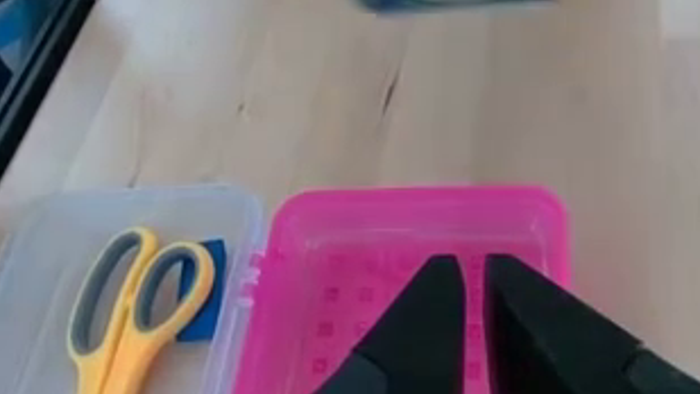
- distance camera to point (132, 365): 344 mm
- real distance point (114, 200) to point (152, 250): 53 mm
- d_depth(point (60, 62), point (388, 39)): 74 mm
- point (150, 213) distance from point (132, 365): 92 mm
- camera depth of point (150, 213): 406 mm
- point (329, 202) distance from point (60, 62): 244 mm
